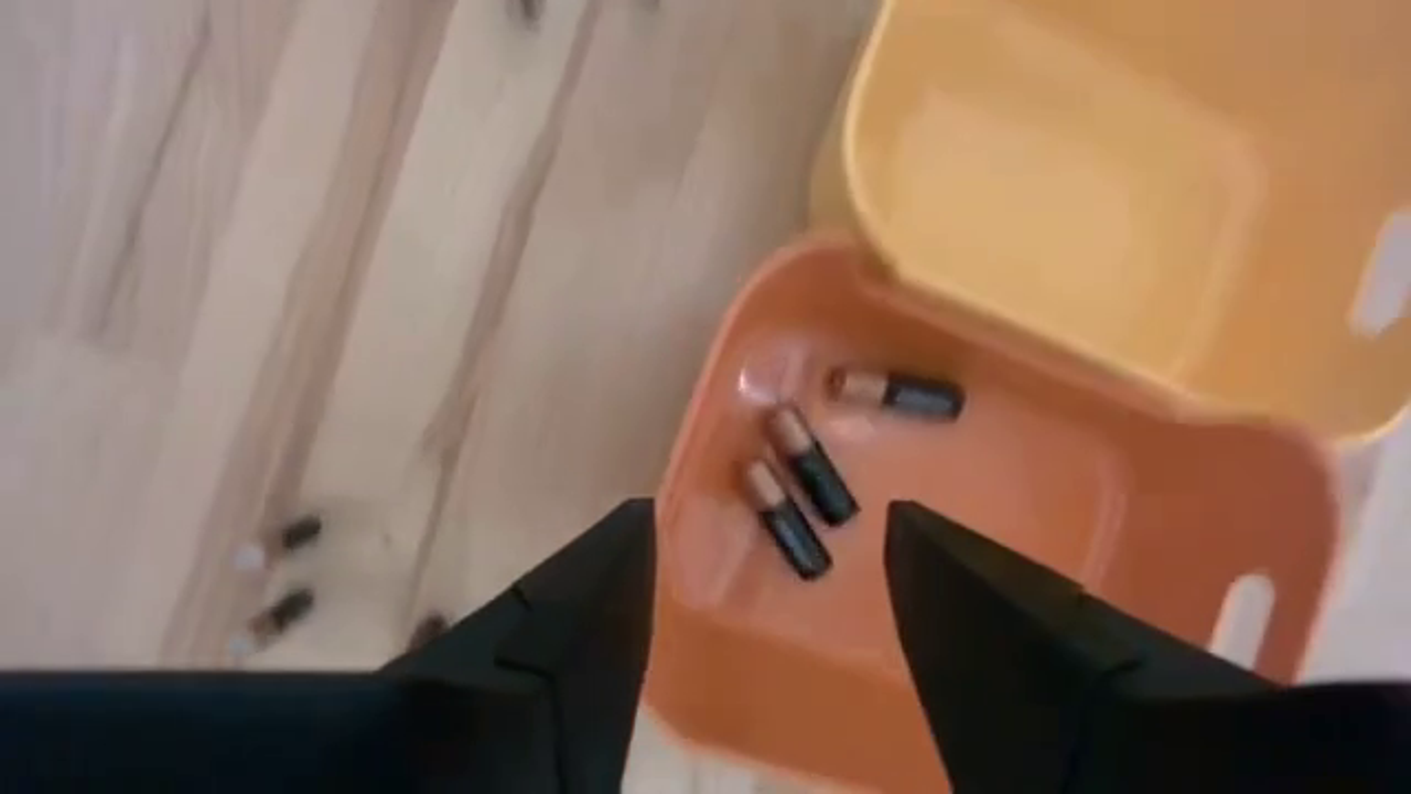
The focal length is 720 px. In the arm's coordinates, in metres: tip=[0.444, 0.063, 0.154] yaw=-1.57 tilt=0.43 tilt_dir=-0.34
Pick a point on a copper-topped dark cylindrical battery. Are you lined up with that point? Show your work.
Copper-topped dark cylindrical battery: pixel (796, 442)
Going straight down, the gripper lands at: (676, 472)
Gap right in the image ~ 0.042 m
Gap up in the image ~ 0.011 m
Image right, in the arm's axes = (cos(yaw), sin(yaw)) = (cos(-1.57), sin(-1.57)) = (0.001, -1.000)
Image up, in the arm's axes = (-sin(yaw), cos(yaw)) = (1.000, 0.001)
Move = gap right * image right + gap up * image up = 0.042 * (0.001, -1.000) + 0.011 * (1.000, 0.001) = (0.011, -0.042) m
New position = tip + move = (0.444, 0.063) + (0.011, -0.042) = (0.455, 0.021) m
Length of the move = sqrt(0.011**2 + (-0.042)**2) = 0.043 m
Lined up (within 0.02 m)? 0.043 >= 0.02, so no
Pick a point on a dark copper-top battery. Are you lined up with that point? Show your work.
Dark copper-top battery: pixel (878, 389)
Going straight down, the gripper lands at: (676, 472)
Gap right in the image ~ 0.071 m
Gap up in the image ~ 0.030 m
Image right, in the arm's axes = (cos(yaw), sin(yaw)) = (cos(-1.57), sin(-1.57)) = (0.001, -1.000)
Image up, in the arm's axes = (-sin(yaw), cos(yaw)) = (1.000, 0.001)
Move = gap right * image right + gap up * image up = 0.071 * (0.001, -1.000) + 0.030 * (1.000, 0.001) = (0.030, -0.071) m
New position = tip + move = (0.444, 0.063) + (0.030, -0.071) = (0.474, -0.008) m
Length of the move = sqrt(0.030**2 + (-0.071)**2) = 0.077 m
Lined up (within 0.02 m)? 0.077 >= 0.02, so no
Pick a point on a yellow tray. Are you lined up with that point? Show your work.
Yellow tray: pixel (1114, 166)
Going straight down, the gripper lands at: (676, 472)
Gap right in the image ~ 0.172 m
Gap up in the image ~ 0.121 m
Image right, in the arm's axes = (cos(yaw), sin(yaw)) = (cos(-1.57), sin(-1.57)) = (0.001, -1.000)
Image up, in the arm's axes = (-sin(yaw), cos(yaw)) = (1.000, 0.001)
Move = gap right * image right + gap up * image up = 0.172 * (0.001, -1.000) + 0.121 * (1.000, 0.001) = (0.121, -0.172) m
New position = tip + move = (0.444, 0.063) + (0.121, -0.172) = (0.565, -0.109) m
Length of the move = sqrt(0.121**2 + (-0.172)**2) = 0.210 m
Lined up (within 0.02 m)? 0.210 >= 0.02, so no
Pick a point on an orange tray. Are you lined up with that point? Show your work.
Orange tray: pixel (1162, 506)
Going straight down, the gripper lands at: (676, 472)
Gap right in the image ~ 0.178 m
Gap up in the image ~ -0.011 m
Image right, in the arm's axes = (cos(yaw), sin(yaw)) = (cos(-1.57), sin(-1.57)) = (0.001, -1.000)
Image up, in the arm's axes = (-sin(yaw), cos(yaw)) = (1.000, 0.001)
Move = gap right * image right + gap up * image up = 0.178 * (0.001, -1.000) + (-0.011) * (1.000, 0.001) = (-0.011, -0.178) m
New position = tip + move = (0.444, 0.063) + (-0.011, -0.178) = (0.433, -0.115) m
Length of the move = sqrt((-0.011)**2 + (-0.178)**2) = 0.178 m
Lined up (within 0.02 m)? 0.178 >= 0.02, so no
